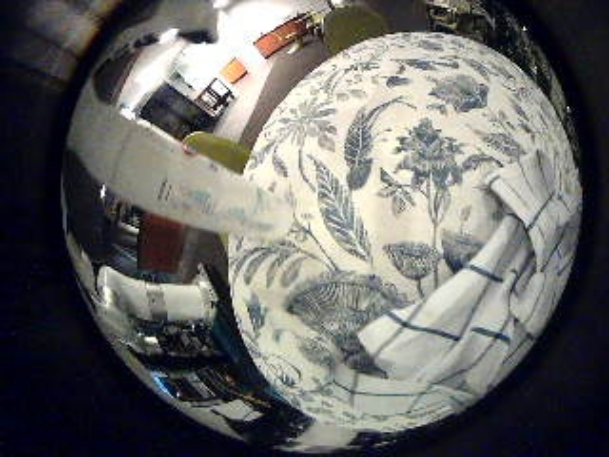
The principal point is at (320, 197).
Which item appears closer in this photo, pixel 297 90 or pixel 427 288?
pixel 427 288

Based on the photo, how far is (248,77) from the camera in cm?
339.0

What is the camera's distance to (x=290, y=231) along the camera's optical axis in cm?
15.0

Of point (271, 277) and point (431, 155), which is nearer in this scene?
point (431, 155)

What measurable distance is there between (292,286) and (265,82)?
11.649 ft

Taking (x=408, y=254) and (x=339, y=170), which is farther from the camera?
(x=339, y=170)

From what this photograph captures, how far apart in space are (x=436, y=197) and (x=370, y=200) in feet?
0.198

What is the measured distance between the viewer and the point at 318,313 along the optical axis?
10.8 cm

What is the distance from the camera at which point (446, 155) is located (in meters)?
0.110

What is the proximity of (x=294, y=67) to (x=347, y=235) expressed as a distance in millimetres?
3274

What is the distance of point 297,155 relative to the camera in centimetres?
18.3

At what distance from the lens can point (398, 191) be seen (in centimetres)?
12.0

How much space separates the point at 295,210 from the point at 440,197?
143 millimetres

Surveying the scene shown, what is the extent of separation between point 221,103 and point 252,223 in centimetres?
449.4

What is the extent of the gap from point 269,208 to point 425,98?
0.733 feet

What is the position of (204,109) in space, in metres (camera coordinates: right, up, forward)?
(-2.767, 1.905, 2.426)

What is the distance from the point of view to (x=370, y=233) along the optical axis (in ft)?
0.388

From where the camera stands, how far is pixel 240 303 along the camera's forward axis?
0.465ft

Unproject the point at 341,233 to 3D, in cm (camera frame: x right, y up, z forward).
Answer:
(1.7, -3.9, 12.8)

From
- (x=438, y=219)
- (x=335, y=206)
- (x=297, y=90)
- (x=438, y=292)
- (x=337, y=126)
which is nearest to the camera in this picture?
(x=438, y=292)

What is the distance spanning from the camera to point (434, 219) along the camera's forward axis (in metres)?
0.100

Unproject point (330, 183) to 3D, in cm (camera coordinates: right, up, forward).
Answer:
(0.8, 0.8, 15.1)

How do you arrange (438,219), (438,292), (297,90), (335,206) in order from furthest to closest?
(297,90) > (335,206) > (438,219) > (438,292)
